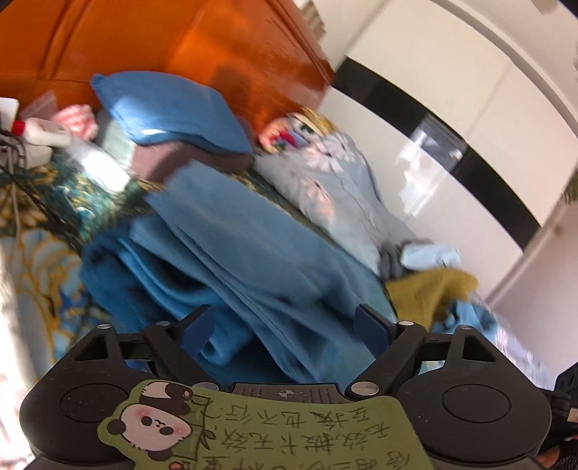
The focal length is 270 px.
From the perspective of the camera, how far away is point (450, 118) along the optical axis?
5.102ft

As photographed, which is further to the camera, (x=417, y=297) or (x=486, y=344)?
(x=417, y=297)

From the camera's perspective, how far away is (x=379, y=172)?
1847 millimetres

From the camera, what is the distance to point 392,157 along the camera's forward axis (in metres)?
1.789

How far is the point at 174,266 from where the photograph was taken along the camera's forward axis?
19.7 cm

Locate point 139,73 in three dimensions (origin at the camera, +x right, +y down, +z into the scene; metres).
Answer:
(-0.285, -0.338, 0.386)

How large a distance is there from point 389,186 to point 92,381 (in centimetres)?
204.0

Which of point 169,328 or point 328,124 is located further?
point 328,124

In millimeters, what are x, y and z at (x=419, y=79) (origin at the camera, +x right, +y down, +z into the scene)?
(994, -1245, 1540)

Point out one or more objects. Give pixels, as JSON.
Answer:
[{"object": "blue garment", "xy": [231, 253]}]

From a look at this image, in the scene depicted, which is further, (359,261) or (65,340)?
(359,261)

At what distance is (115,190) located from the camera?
358 mm

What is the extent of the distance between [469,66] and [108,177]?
2.343 meters

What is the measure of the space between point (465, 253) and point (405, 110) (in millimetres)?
1200

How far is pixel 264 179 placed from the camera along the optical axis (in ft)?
2.717

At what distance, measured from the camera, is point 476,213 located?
5.552ft

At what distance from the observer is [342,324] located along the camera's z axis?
19.7cm

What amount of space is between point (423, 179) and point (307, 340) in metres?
1.944
